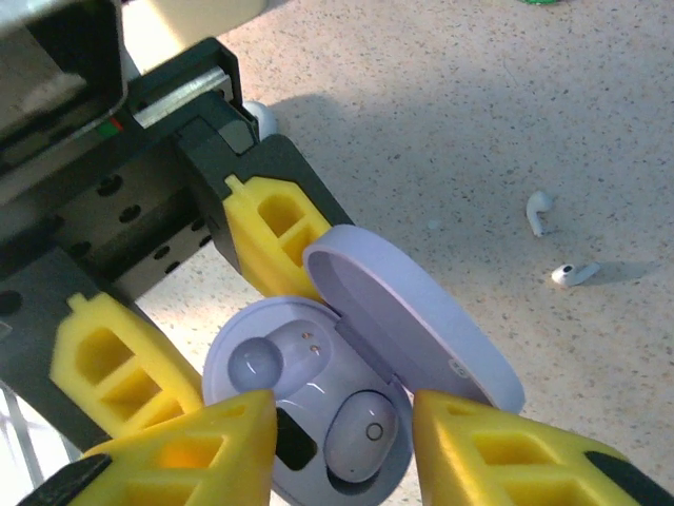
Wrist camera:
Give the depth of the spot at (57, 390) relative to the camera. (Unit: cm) 8.8
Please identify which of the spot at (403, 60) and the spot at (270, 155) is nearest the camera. spot at (270, 155)
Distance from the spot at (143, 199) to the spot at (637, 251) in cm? 30.3
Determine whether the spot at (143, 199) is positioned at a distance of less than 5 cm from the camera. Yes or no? no
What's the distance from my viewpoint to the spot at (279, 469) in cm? 9.4
